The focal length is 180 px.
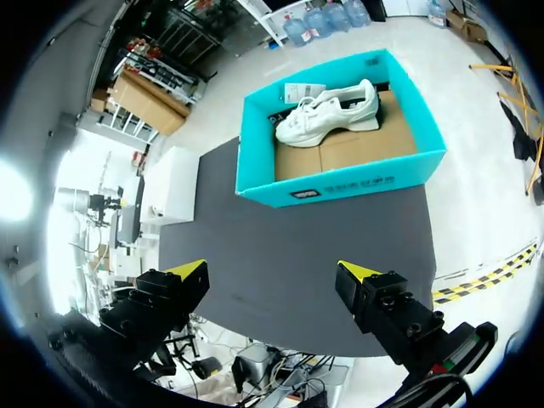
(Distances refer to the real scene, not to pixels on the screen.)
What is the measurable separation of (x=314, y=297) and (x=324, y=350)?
0.538 feet

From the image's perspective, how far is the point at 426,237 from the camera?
0.908ft

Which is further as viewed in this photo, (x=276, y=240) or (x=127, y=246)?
(x=127, y=246)

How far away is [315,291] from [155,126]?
403.8cm

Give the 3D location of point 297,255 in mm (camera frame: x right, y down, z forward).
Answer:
(59, 138, 435)

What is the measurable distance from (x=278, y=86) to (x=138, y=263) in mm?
4149

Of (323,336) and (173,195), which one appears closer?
(323,336)

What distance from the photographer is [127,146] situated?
141.96 inches

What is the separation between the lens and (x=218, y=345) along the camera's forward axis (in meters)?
1.410

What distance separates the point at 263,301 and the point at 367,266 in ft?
0.981

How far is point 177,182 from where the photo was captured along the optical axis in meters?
0.658

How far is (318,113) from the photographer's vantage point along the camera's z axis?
0.371 m

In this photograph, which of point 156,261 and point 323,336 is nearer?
point 323,336

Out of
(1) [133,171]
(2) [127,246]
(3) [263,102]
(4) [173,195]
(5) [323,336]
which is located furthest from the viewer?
(1) [133,171]

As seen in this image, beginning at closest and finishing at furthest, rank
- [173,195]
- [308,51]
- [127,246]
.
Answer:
[173,195], [308,51], [127,246]

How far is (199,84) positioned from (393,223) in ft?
12.411

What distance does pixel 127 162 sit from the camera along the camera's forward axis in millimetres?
3640

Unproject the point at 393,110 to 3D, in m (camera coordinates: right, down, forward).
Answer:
(0.314, -0.236, 0.348)

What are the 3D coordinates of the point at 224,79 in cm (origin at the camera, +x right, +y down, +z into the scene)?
(-84.5, -209.6, 252.3)

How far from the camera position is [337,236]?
39.2 centimetres

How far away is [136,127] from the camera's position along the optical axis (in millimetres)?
3523

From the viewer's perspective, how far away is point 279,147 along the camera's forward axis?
525mm

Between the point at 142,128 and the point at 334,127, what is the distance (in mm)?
5416
